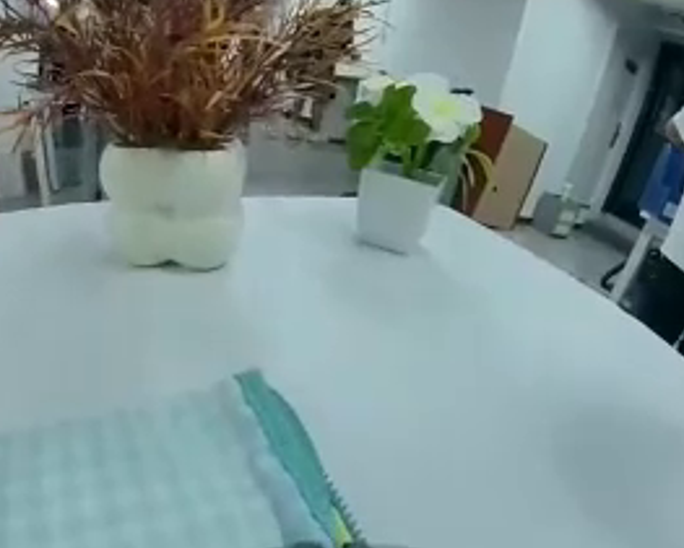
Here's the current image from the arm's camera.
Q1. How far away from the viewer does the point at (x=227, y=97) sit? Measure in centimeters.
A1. 21.0

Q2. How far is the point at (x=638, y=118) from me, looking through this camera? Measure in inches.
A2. 159.7

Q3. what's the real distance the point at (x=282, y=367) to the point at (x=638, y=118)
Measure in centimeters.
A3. 559.2

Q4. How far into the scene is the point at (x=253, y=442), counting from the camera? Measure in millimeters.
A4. 140

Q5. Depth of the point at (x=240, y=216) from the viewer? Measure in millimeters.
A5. 278

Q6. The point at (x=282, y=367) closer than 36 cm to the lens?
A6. Yes.

